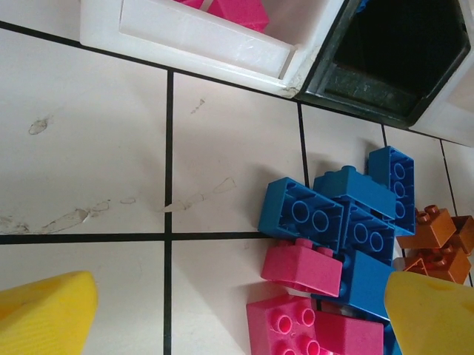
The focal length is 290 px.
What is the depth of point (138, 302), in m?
0.139
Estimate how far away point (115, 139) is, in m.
0.151
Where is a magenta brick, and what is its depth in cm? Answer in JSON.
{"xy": [246, 12], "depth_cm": 16.9}
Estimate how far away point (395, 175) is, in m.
0.227
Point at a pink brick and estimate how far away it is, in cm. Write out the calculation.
Location: (280, 321)
Opposite edges: (248, 330), (313, 323)
Size in the image = √((313 - 248)² + (330 - 323)²) = 65 px
Real size ≈ 3.5 cm
Depth = focal length · real size / size in the image = 290 · 3.5 / 65 = 15.6 cm
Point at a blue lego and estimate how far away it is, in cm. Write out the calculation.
Location: (295, 211)
Opposite edges: (264, 203), (342, 222)
Size in the image = √((342 - 264)² + (222 - 203)²) = 80 px
Real size ≈ 5.1 cm
Depth = focal length · real size / size in the image = 290 · 5.1 / 80 = 18.5 cm
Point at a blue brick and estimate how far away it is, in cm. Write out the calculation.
Location: (343, 185)
Opposite edges: (323, 175), (395, 201)
Size in the image = √((395 - 323)² + (201 - 175)²) = 77 px
Real size ≈ 5.2 cm
Depth = focal length · real size / size in the image = 290 · 5.2 / 77 = 19.6 cm
